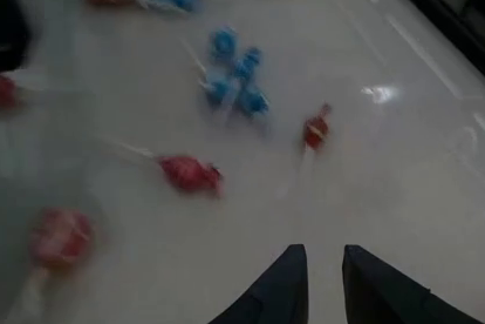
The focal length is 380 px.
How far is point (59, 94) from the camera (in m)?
0.27
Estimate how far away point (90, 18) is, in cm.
32.2
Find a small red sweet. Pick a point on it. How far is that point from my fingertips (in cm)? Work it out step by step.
Where the fingertips would meet: pixel (328, 259), depth ≈ 10.9 cm
Small red sweet: pixel (192, 176), depth ≈ 24.2 cm
Forward = object depth − fingertip depth = 24.2 − 10.9 = 13.3 cm
Right of the fingertips ≈ -7.3 cm
Down from the fingertips ≈ -3.0 cm
Total distance = √(forward² + right² + down²) = √(13.3² + (-7.3)² + (-3.0)²) = 15.5 cm
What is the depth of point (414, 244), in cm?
26.0
